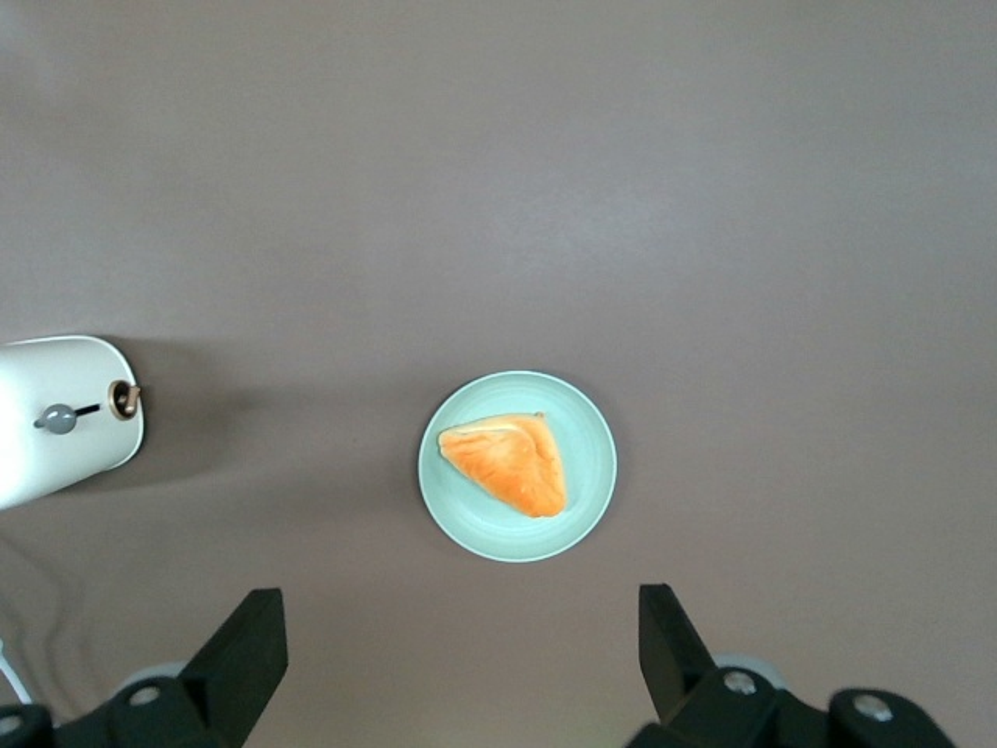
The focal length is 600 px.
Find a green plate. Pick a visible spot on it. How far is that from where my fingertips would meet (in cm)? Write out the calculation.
Where the fingertips would meet: at (467, 581), depth ~ 15.5 cm
Green plate: at (486, 525), depth ~ 62.5 cm
Ahead = object depth - fingertip depth = 62.5 - 15.5 = 47.0 cm
Right of the fingertips ~ -1.0 cm
Down from the fingertips ~ 10.3 cm
Distance = sqrt(ahead**2 + right**2 + down**2) = sqrt(47.0**2 + (-1.0)**2 + 10.3**2) = 48.1 cm
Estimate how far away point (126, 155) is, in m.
0.579
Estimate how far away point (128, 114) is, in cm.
57.4
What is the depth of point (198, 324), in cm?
60.2
